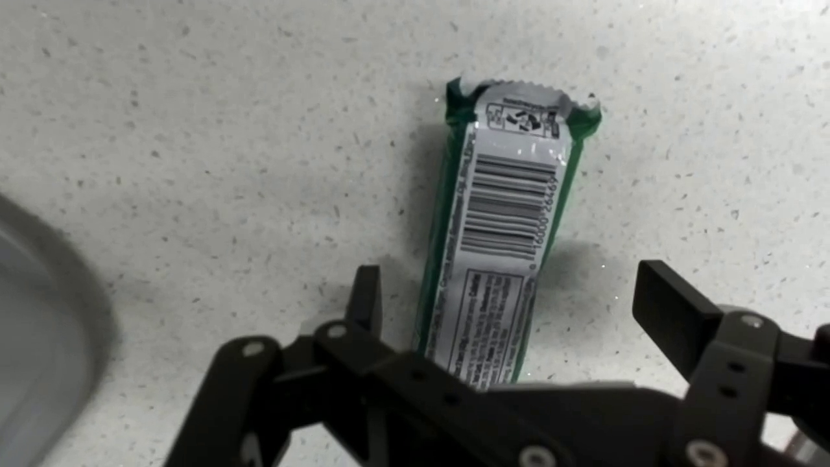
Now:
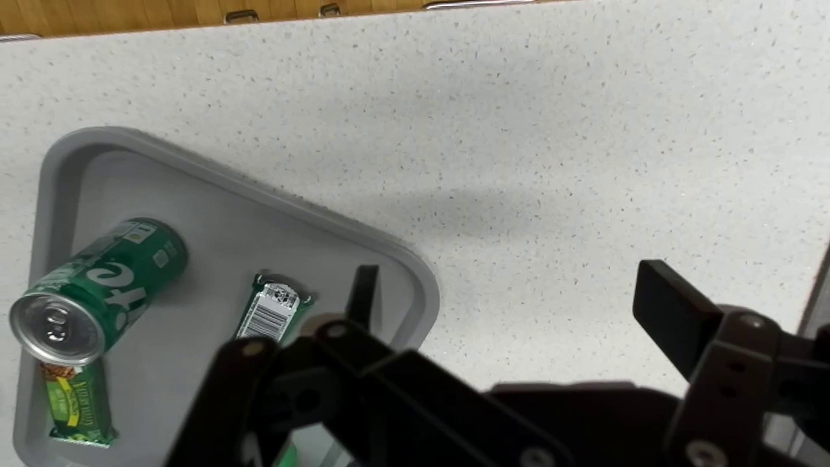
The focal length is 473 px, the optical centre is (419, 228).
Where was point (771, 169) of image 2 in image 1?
[757, 258]
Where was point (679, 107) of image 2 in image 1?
[633, 90]
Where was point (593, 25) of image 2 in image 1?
out of view
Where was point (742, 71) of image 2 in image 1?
[757, 50]
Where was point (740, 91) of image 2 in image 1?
[744, 89]
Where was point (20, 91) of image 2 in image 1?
out of view
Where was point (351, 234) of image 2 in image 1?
out of view
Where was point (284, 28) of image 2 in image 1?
out of view
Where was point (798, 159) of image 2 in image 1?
[804, 252]
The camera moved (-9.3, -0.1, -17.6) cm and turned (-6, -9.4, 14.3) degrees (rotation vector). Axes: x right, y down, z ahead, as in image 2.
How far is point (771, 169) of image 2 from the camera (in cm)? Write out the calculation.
Match in image 1: (757, 258)
Lens distortion: small
Corrected for the turn = (757, 258) rotated by (6, 9.4, -14.3) degrees = (884, 101)
Parallax in x = 884 - 771 = 113 px
Pixels from centre = 884 - 419 = 465 px
Depth = (focal length * move right - pixels from centre * move ahead) / parallax = (473 * (-9.3) - 465 * (-17.6)) / 113 = (-4398.9 - (-8184)) / 113 = 3785.1 / 113 = 33.5 cm
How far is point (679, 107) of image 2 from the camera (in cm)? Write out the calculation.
Match in image 1: (633, 90)
Lens distortion: small
Corrected for the turn = (633, 90) rotated by (6, 9.4, -14.3) degrees = (692, -48)
Parallax in y = -48 - 107 = -155 px
Pixels from centre = -48 - 228 = -276 px
Depth = (focal length * move down - pixels from centre * move ahead) / parallax = (473 * (-0.1) - (-276) * (-17.6)) / (-155) = (-47.3 - 4857.6) / (-155) = -4904.9 / (-155) = 31.6 cm
